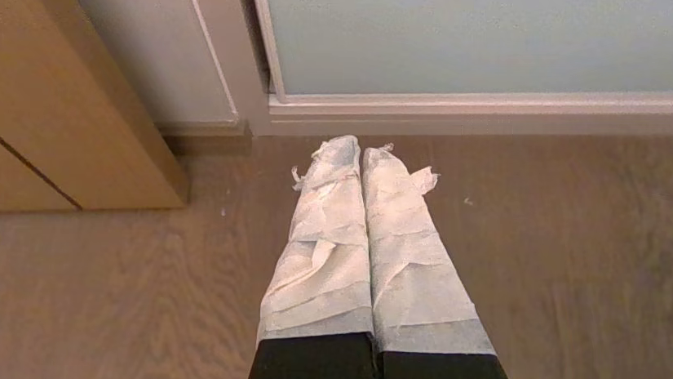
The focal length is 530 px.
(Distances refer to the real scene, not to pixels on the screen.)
- pixel (542,202) / pixel (665,93) distance: 22.7 centimeters
- pixel (151,194) distance to camera: 68.5 centimeters
- pixel (542,202) depth (from camera): 73.6 centimeters
- farther from lens, pixel (665,93) or pixel (132,72): pixel (665,93)
- pixel (490,249) camera distance: 70.9 centimeters
- pixel (180,288) depth from viewpoint: 69.4 centimeters
- measured depth of pixel (553,321): 67.0 centimeters
